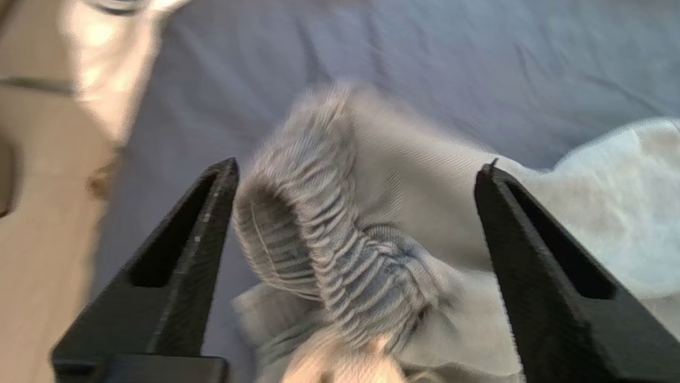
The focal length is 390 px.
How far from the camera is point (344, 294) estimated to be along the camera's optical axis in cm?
19.2

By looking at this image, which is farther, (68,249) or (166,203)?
(68,249)

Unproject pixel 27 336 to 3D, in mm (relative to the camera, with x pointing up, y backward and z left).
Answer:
(-328, -862, 707)

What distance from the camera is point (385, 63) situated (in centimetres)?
41.0

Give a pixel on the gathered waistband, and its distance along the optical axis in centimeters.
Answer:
[324,248], 19.6 centimeters

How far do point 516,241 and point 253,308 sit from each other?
21.9 centimetres

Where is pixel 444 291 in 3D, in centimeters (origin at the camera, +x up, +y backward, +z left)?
(-5.0, -20.1, -5.3)

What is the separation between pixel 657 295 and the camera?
33.9 centimetres

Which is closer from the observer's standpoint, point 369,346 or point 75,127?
point 369,346

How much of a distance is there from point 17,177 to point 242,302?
1.05 metres

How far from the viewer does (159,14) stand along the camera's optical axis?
1.293ft

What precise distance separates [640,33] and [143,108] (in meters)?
0.59

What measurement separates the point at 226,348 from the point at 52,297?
875 millimetres

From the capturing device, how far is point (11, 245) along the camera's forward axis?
0.93m

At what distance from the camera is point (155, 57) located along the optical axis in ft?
1.23

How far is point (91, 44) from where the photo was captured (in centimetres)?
45.0

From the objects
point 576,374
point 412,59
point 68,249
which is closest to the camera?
point 576,374

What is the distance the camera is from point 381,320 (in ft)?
0.63
